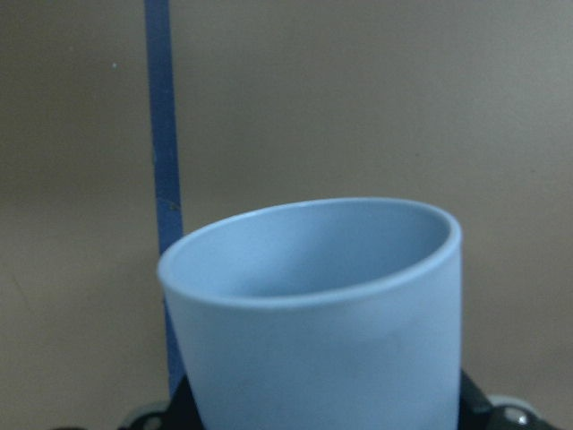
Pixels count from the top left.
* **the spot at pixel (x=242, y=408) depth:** 9.8 cm
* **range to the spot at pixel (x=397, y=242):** 16.0 cm
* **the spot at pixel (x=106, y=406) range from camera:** 16.3 cm
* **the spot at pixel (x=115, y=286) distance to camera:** 16.2 cm
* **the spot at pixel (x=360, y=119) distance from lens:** 16.4 cm
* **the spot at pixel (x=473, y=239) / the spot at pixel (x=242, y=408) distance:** 11.7 cm
